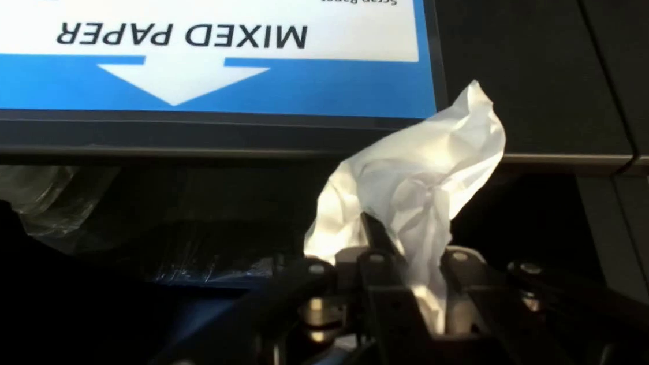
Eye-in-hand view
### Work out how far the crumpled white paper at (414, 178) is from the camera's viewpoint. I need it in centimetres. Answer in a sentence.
The camera is separated from the crumpled white paper at (414, 178) by 14.1 cm.

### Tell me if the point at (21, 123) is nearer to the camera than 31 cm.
yes

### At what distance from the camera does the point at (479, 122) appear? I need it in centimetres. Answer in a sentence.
From the viewpoint of this photo, the point at (479, 122) is 14.7 cm away.

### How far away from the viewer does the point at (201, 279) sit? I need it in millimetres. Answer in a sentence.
The point at (201, 279) is at a depth of 572 mm.

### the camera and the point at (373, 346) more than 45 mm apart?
yes

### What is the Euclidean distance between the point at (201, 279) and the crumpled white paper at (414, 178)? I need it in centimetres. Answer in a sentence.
In the real scene, the point at (201, 279) and the crumpled white paper at (414, 178) are separated by 49.2 cm, point to point.

